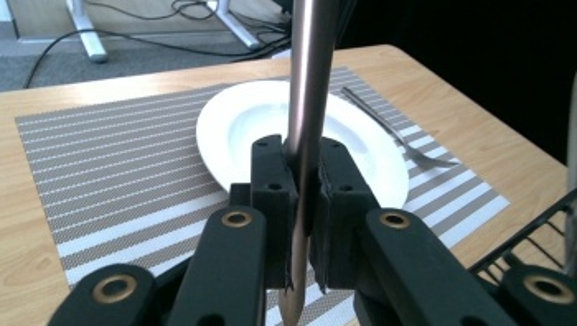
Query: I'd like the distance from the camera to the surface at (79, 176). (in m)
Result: The distance from the camera to the surface at (79, 176) is 0.29m.
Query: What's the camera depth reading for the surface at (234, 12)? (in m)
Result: The surface at (234, 12) is at a depth of 2.20m.
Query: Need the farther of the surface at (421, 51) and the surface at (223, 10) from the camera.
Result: Out of the surface at (421, 51) and the surface at (223, 10), the one further from the camera is the surface at (223, 10).
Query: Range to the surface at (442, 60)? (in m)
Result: The estimated depth of the surface at (442, 60) from the camera is 1.39m.
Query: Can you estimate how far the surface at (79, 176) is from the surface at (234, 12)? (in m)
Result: Measured point to point, the surface at (234, 12) and the surface at (79, 176) are 2.13m apart.
